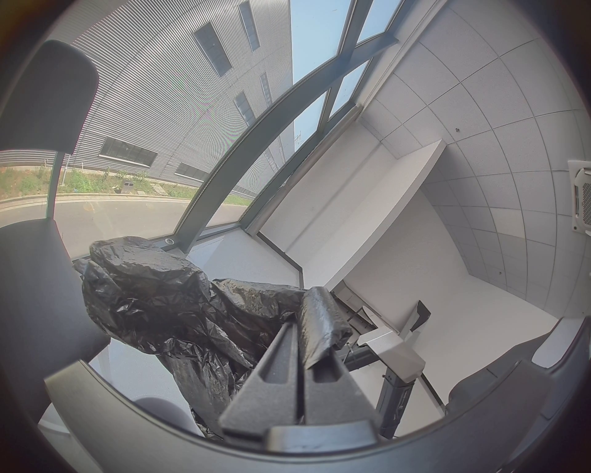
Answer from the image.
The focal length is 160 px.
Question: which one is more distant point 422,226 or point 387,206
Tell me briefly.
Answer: For point 422,226 versus point 387,206, the deeper object is point 422,226.

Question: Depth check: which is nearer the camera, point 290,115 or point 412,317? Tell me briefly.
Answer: Depth-wise, of point 290,115 and point 412,317, the nearer is point 290,115.

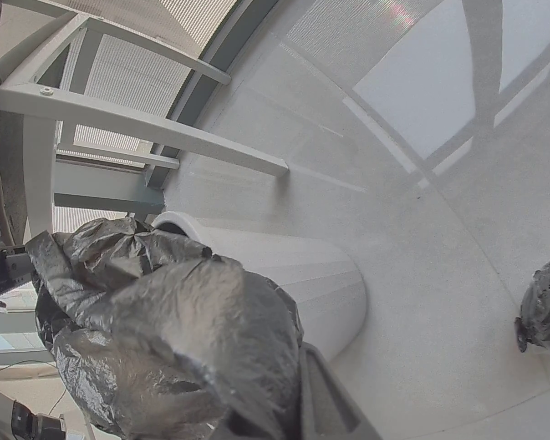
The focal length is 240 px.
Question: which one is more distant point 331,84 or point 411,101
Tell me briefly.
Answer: For point 331,84 versus point 411,101, the deeper object is point 331,84.

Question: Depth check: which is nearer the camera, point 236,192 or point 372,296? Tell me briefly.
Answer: Depth-wise, of point 236,192 and point 372,296, the nearer is point 372,296.

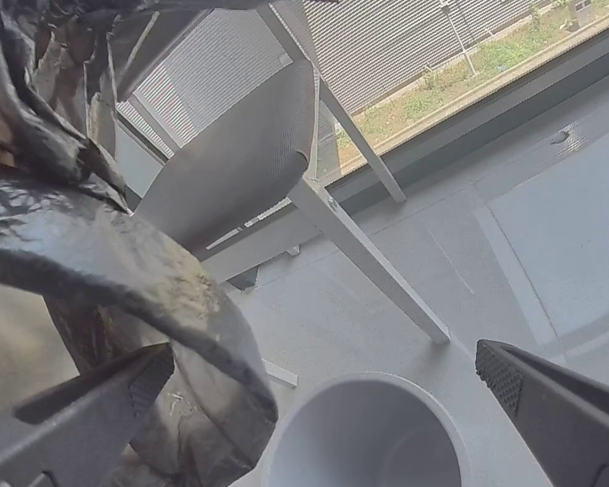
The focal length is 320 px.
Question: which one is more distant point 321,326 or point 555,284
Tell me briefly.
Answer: For point 321,326 versus point 555,284, the deeper object is point 321,326.

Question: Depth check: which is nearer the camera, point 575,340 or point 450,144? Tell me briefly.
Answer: Depth-wise, of point 575,340 and point 450,144, the nearer is point 575,340.

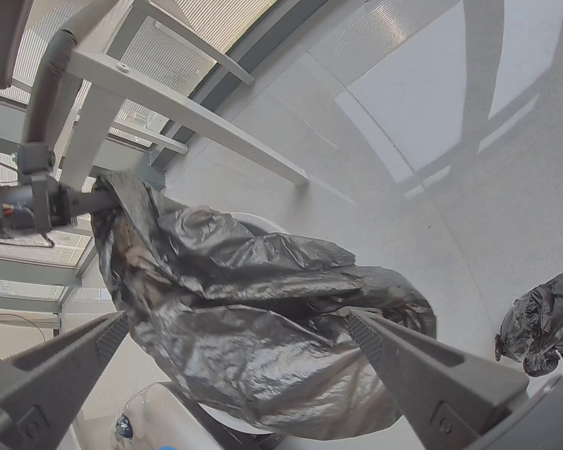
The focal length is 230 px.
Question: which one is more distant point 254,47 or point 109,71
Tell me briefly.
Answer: For point 254,47 versus point 109,71, the deeper object is point 254,47.

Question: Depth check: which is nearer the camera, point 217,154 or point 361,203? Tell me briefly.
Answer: Depth-wise, of point 217,154 and point 361,203, the nearer is point 361,203.

